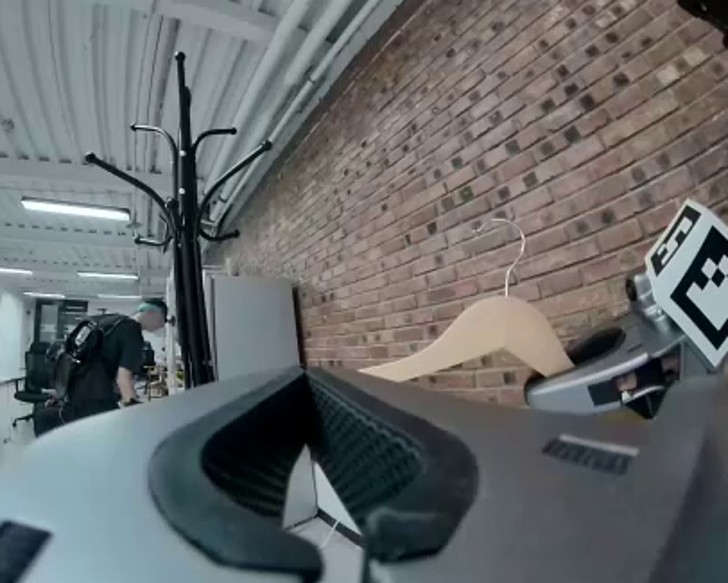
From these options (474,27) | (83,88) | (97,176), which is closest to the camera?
(474,27)

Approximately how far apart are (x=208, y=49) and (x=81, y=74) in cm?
97.6

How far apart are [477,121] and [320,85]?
1.14 metres

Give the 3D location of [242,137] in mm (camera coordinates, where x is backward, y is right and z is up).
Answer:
(-1708, -902, 1179)

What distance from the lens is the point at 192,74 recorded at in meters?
1.26

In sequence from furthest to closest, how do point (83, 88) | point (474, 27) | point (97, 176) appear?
point (97, 176) > point (83, 88) > point (474, 27)

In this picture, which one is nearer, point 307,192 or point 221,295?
point 221,295

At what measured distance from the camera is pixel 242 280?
140.2cm

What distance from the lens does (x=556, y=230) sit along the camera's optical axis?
2.274 feet

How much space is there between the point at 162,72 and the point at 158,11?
2.123 ft

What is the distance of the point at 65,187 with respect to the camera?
1.63 metres

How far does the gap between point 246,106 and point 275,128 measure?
0.968ft

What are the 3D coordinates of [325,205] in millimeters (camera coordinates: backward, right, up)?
(-1467, -210, 486)

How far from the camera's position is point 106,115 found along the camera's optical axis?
1243 millimetres

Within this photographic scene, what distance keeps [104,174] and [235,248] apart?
164.9 cm

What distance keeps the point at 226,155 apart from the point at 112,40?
1.17 metres

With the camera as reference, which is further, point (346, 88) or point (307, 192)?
point (307, 192)

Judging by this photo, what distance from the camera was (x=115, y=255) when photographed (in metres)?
2.67

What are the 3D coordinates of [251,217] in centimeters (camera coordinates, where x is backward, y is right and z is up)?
(-238.9, -107.6, 70.1)

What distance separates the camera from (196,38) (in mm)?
1009

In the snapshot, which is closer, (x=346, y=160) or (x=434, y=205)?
(x=434, y=205)

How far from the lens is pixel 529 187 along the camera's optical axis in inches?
28.72

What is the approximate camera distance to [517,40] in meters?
0.64
